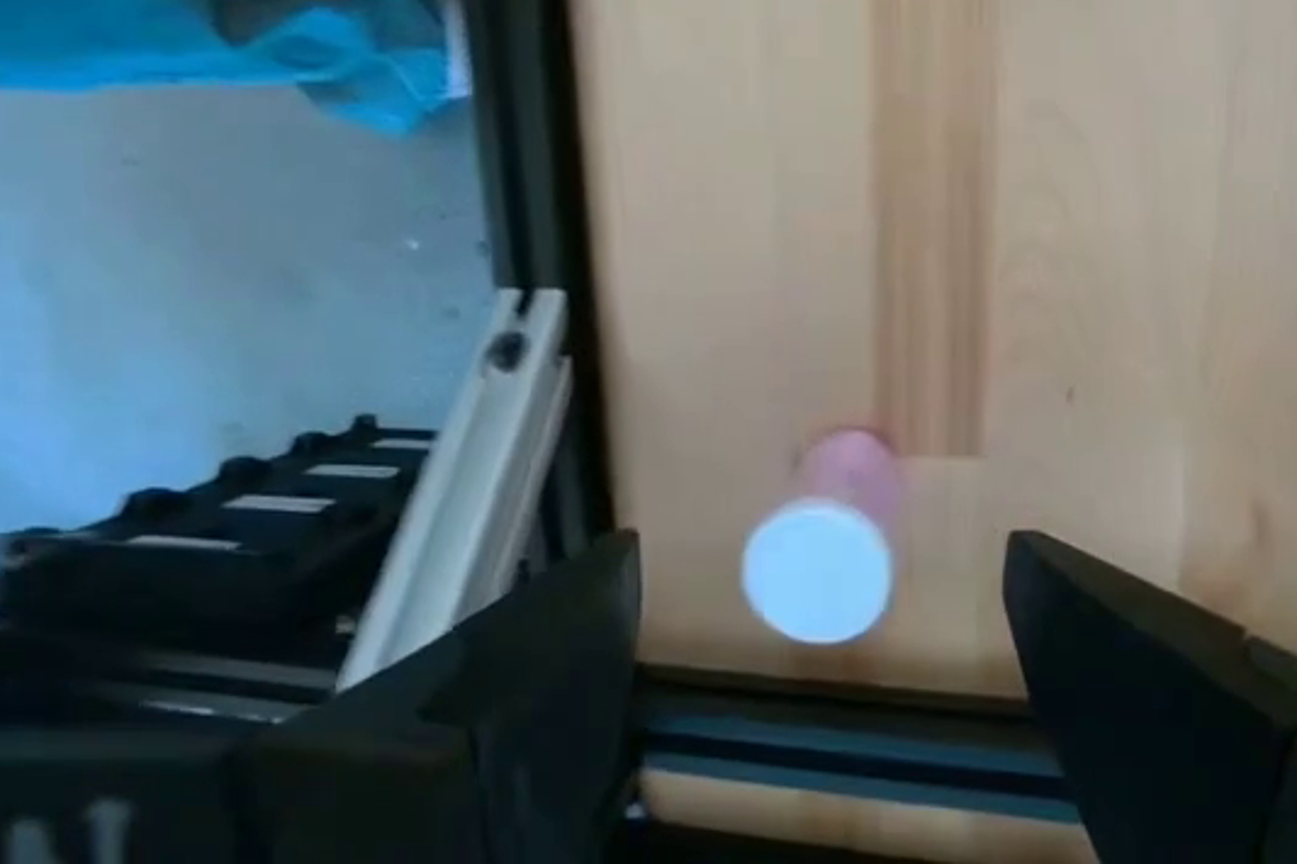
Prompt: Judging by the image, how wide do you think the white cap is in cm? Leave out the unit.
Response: 2.6

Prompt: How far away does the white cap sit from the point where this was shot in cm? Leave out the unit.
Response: 13.5

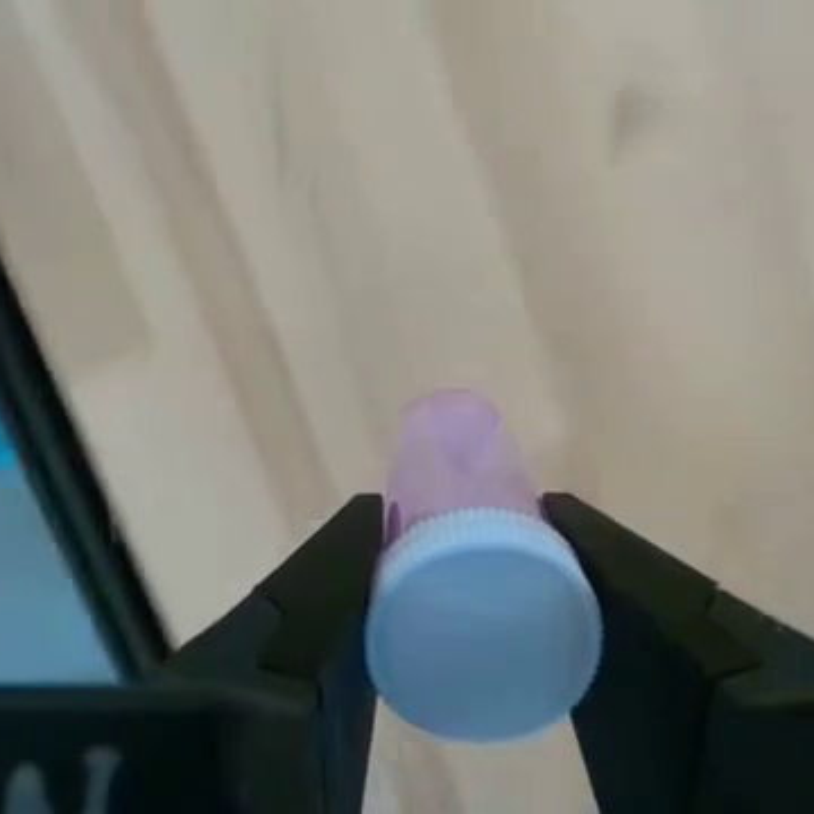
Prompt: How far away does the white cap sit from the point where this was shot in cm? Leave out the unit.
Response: 7.4

